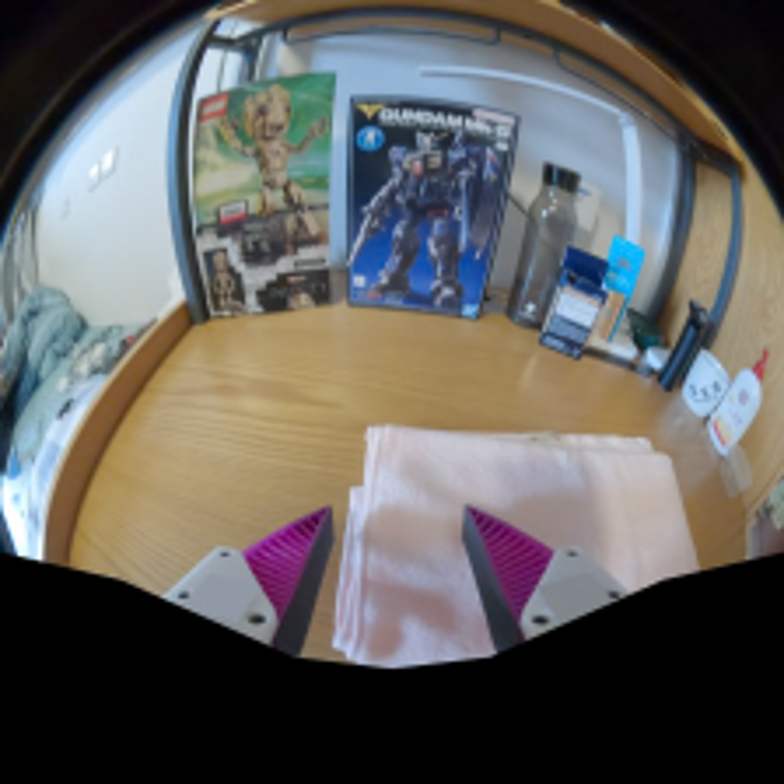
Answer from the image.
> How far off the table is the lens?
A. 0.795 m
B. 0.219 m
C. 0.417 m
B
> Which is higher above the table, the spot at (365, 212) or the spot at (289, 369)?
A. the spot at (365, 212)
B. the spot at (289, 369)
A
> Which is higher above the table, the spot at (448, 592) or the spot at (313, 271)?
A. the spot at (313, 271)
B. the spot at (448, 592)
A
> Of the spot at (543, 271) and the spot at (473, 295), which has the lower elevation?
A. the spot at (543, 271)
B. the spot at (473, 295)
B
